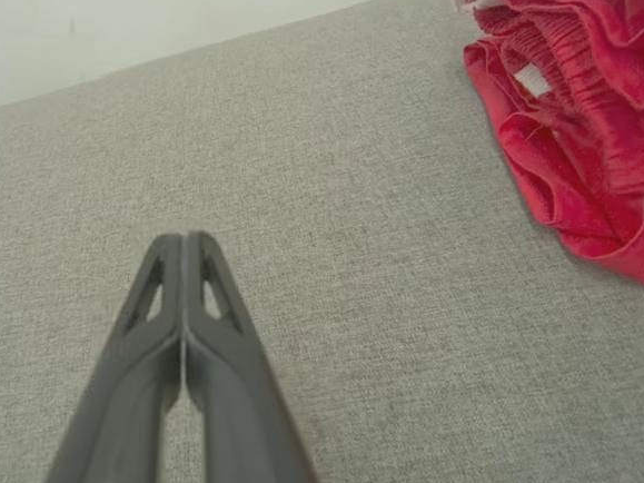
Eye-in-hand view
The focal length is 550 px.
camera range gap point (x=284, y=131) over point (x=591, y=358) - 4.1 inches
range to point (x=596, y=470) - 6.5 inches
point (x=413, y=10) vs point (x=580, y=374) depth delta - 8.1 inches
point (x=534, y=477) observed depth - 6.5 inches
